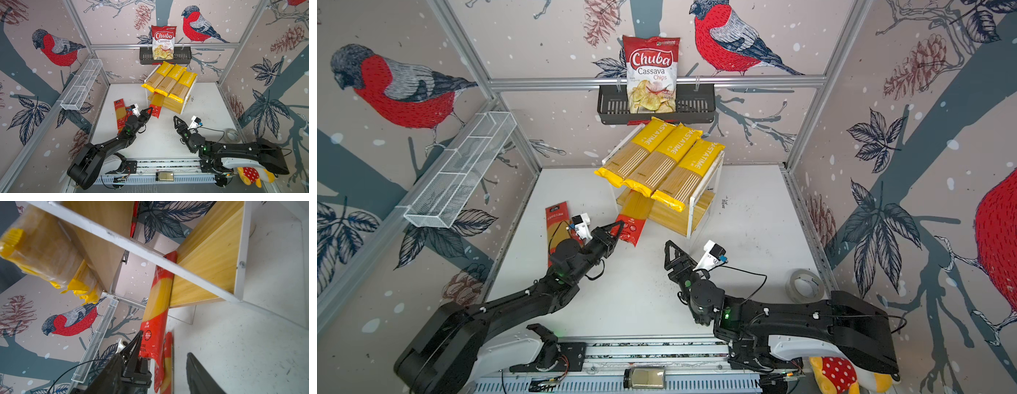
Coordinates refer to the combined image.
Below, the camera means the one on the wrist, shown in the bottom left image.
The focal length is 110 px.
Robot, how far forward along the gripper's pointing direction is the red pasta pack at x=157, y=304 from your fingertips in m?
around 0.18 m
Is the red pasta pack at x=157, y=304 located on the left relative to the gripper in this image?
no
